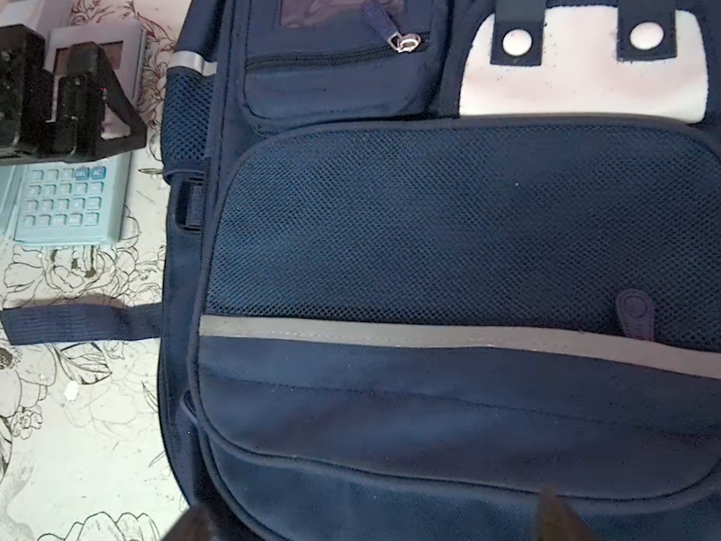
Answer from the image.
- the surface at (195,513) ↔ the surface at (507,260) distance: 16.1 centimeters
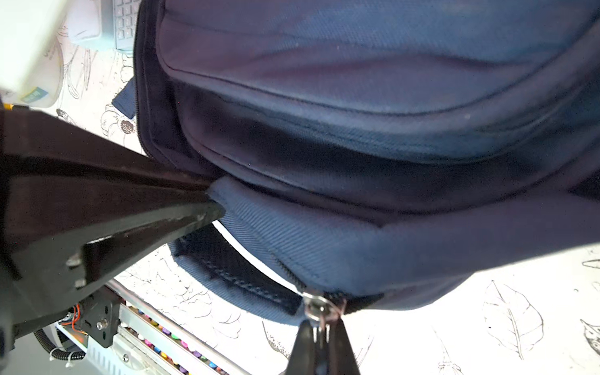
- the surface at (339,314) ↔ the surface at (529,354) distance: 17.5 centimeters
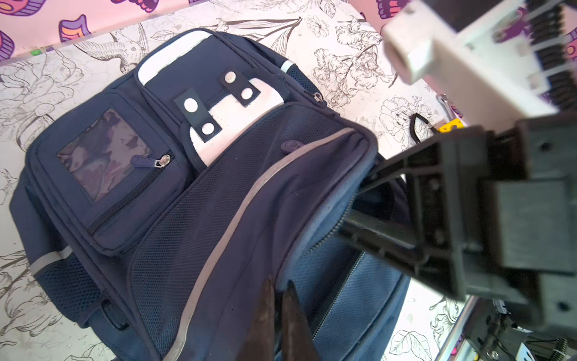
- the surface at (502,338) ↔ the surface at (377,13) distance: 67.4 centimeters
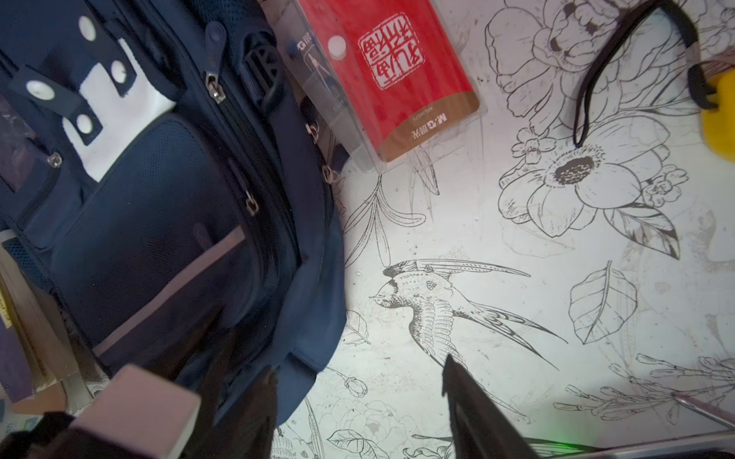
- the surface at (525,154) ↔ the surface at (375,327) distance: 17.5 centimeters
